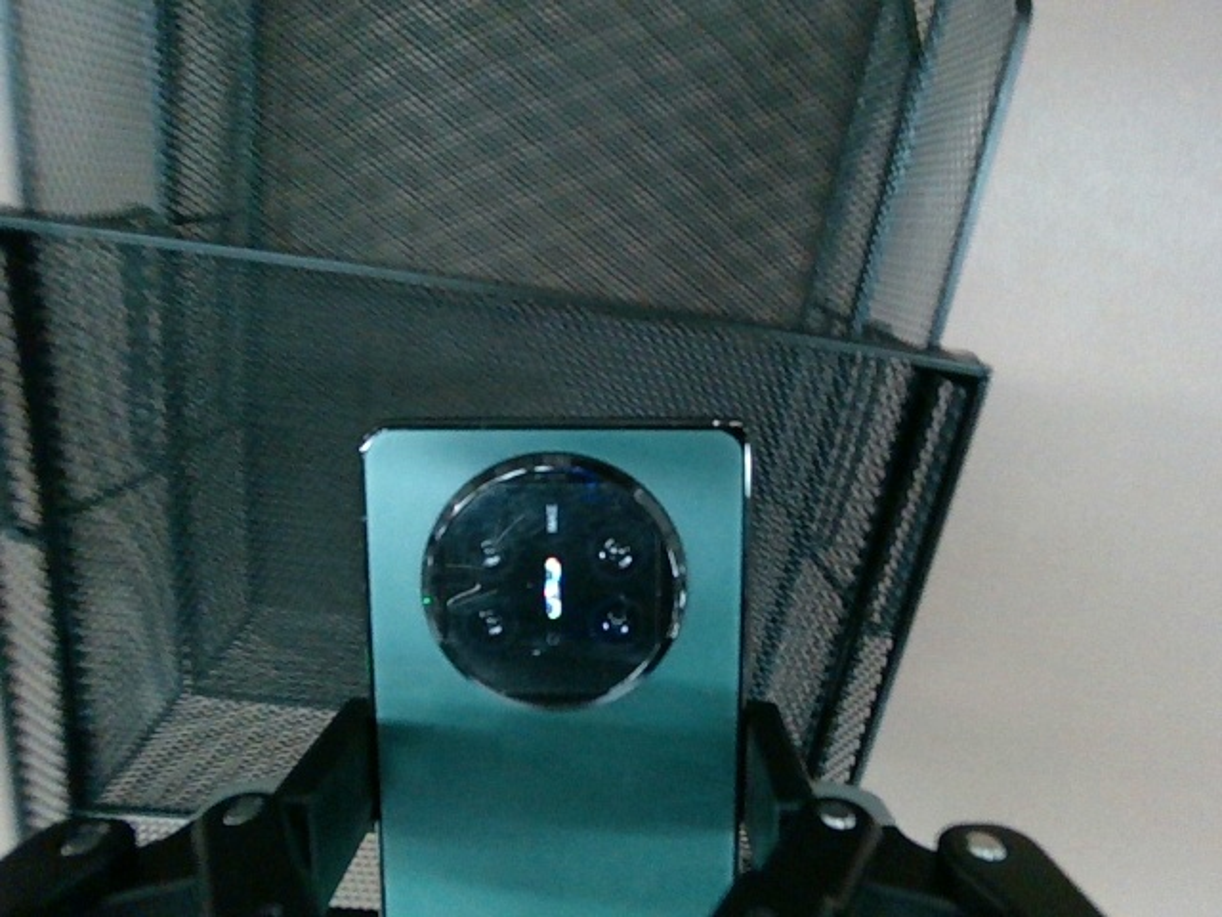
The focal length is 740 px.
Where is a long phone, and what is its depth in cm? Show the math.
Position in the image: (556, 669)
Edges: (373, 670), (739, 670)
Size in pixels = 739 - 373 = 366 px
True size: about 6.8 cm
Depth = focal length * true size / size in pixels = 740 * 6.8 / 366 = 13.7 cm
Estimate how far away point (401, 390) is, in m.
0.324
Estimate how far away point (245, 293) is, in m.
0.305
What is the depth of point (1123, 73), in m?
0.303
